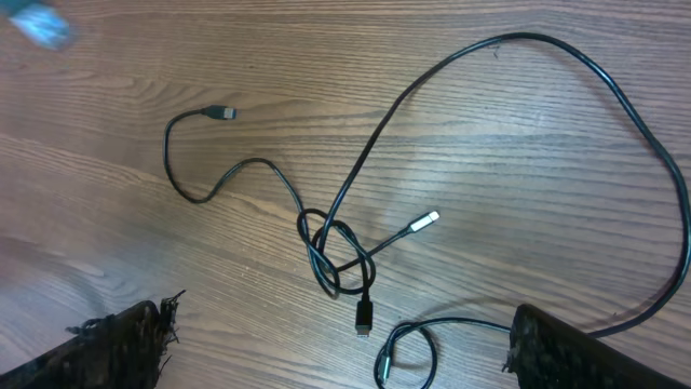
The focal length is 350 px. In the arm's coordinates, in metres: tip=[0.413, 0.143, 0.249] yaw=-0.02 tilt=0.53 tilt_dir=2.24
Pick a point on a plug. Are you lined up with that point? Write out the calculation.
Plug: at (365, 308)
Spot straight below the gripper: (437, 223)
Gap right in the image ≈ -0.041 m
Gap up in the image ≈ -0.055 m
Image right, in the arm's axes = (cos(yaw), sin(yaw)) = (cos(-0.02), sin(-0.02)) = (1.000, -0.020)
Image up, in the arm's axes = (-sin(yaw), cos(yaw)) = (0.020, 1.000)
Move = gap right · image right + gap up · image up = -0.041 · (1.000, -0.020) + (-0.055) · (0.020, 1.000) = (-0.042, -0.054) m
Goal = tip + move = (0.413, 0.143) + (-0.042, -0.054) = (0.371, 0.089) m
Length of the move = √((-0.042)² + (-0.054)²) = 0.068 m
Lined up (within 0.02 m)? 0.068 ≥ 0.02, so no
